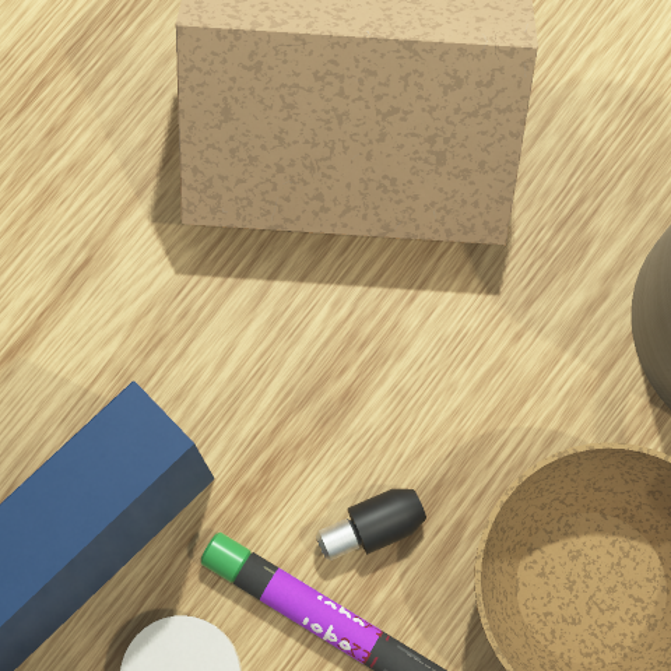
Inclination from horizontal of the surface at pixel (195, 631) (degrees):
0
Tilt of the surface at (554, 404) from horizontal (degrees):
0
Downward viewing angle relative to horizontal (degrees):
77
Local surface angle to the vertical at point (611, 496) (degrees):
33
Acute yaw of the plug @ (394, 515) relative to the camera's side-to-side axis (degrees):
24
